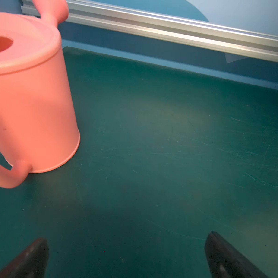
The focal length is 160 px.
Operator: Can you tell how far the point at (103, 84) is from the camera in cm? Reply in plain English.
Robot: Maybe 29.8 cm.
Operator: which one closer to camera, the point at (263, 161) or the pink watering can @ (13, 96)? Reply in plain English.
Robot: the pink watering can @ (13, 96)
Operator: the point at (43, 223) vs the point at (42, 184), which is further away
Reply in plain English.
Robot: It would be the point at (42, 184).
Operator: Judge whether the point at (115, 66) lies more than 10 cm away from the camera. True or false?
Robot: true
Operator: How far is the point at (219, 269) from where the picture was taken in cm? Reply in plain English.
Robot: It's about 7.7 cm away.
